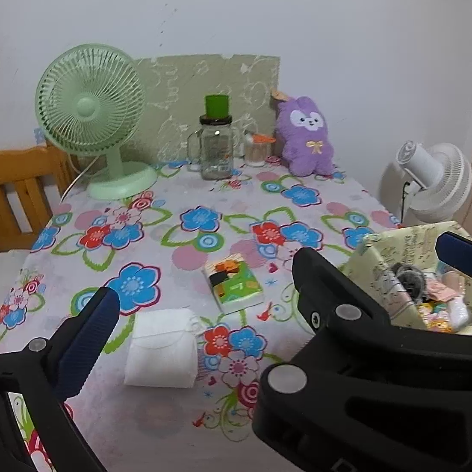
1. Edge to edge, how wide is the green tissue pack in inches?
2.1 inches
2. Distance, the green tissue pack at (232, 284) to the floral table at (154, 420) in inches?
7.0 inches
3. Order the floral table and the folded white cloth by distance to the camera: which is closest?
the floral table
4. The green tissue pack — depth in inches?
12.0 inches
